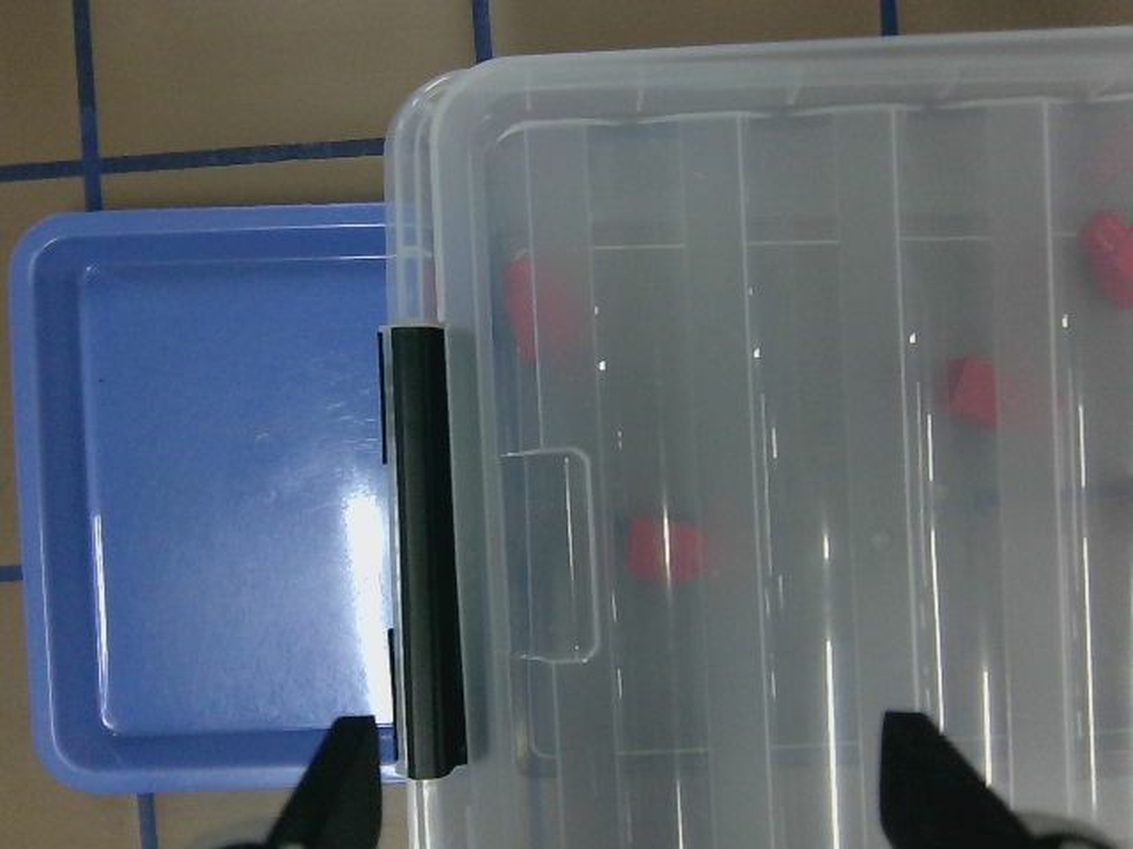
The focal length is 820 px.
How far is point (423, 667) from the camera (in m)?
0.317
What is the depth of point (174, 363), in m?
0.484
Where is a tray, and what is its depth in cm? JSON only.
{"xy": [213, 515], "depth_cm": 48.6}
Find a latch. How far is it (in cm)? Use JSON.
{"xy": [425, 549], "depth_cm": 31.7}
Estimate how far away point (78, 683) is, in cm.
47.8
